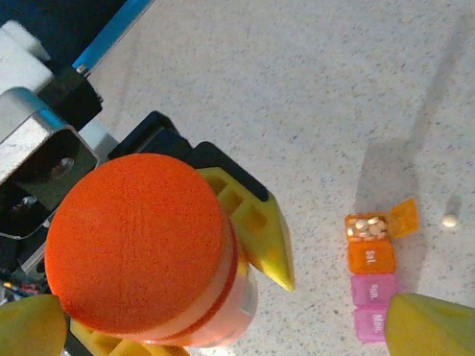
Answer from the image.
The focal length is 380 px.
Taking x to grow rightward, would the offset dx = x_object - x_centre for the pill seen at (450, 220) be positive or negative?
(A) positive
(B) negative
Answer:
(A)
Seen from the reverse side of a transparent slide of this photo, which side of the orange lid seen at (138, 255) is the pill seen at (450, 220) on: left or right?
(A) right
(B) left
Answer:
(B)
With two side-by-side cameras at this spot, which would have the bigger pixel offset between views: the pill seen at (450, 220) or the orange lid?
(A) the pill
(B) the orange lid
Answer:
(B)
Suppose two grippers wait at opposite side edges of the image. Which one, right or left, has the longer reach to the orange lid?
(A) left
(B) right
Answer:
(B)
